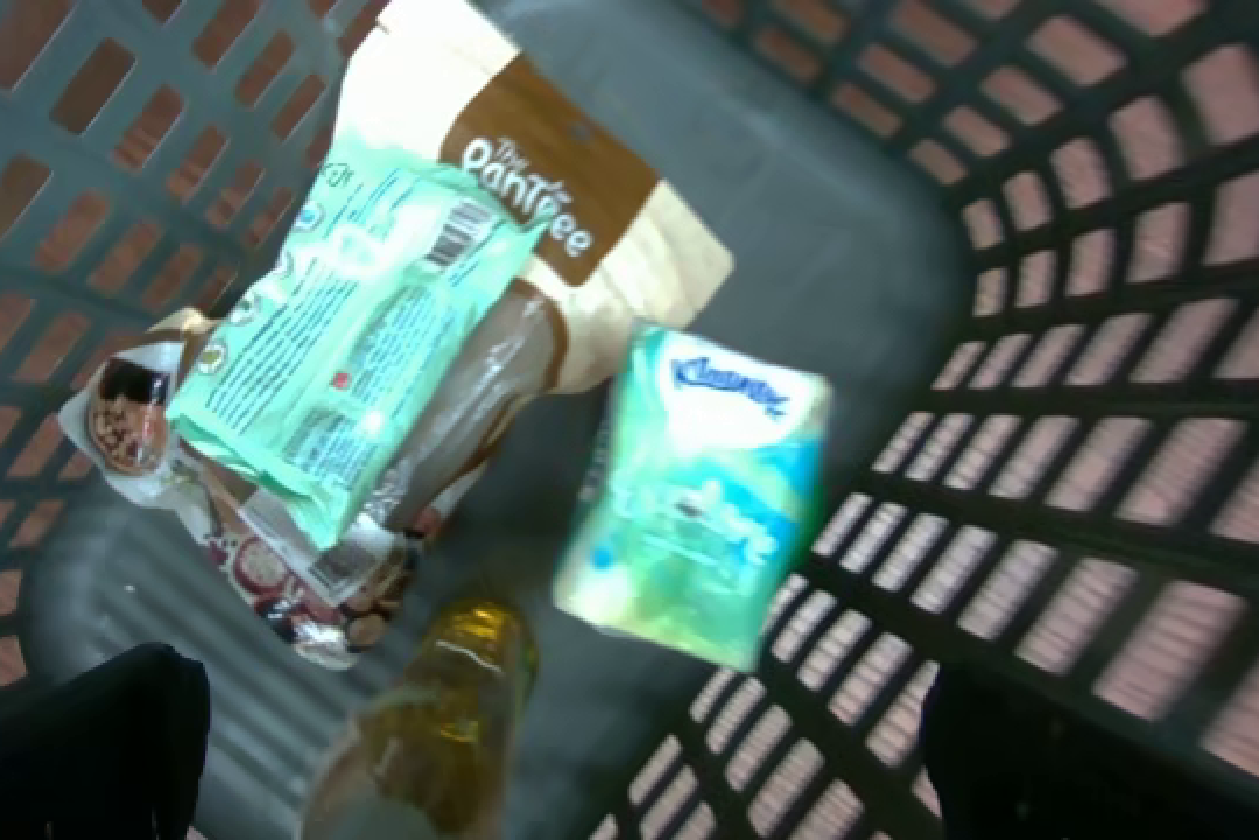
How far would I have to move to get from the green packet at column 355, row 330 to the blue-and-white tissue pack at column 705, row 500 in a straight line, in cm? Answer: 12.5 cm
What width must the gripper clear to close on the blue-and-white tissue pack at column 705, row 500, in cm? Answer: 5.5 cm
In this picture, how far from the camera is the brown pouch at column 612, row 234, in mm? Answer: 263 mm
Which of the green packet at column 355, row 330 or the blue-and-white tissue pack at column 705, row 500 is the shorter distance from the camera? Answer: the blue-and-white tissue pack
